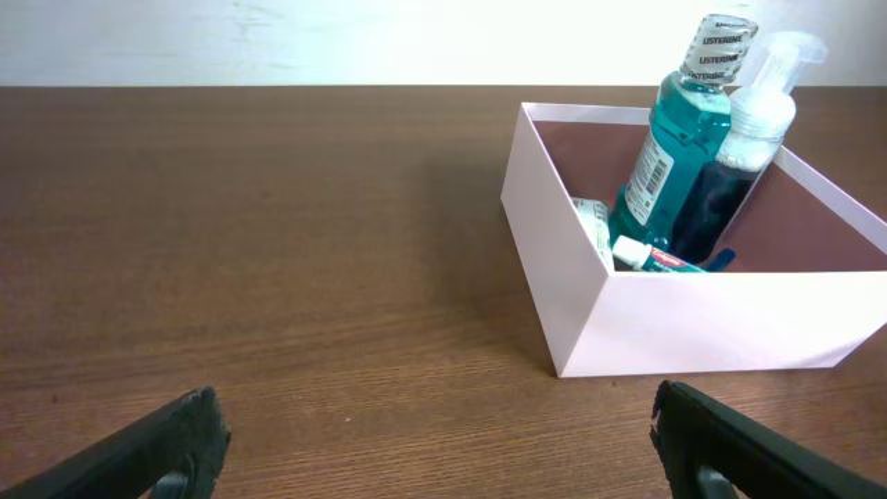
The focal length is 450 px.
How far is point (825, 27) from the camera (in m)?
0.673
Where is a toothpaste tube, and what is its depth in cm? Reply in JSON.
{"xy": [647, 258], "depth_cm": 31.9}
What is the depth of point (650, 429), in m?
0.259
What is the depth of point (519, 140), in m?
0.361
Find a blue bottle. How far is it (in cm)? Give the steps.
Location: (690, 110)
Endpoints: (650, 118), (719, 145)
Span in pixels = √((719 - 650)² + (145 - 118)²) = 74 px
Physical span ≈ 5.0 cm
Depth = focal length · physical span / span in pixels = 450 · 5.0 / 74 = 30.4 cm
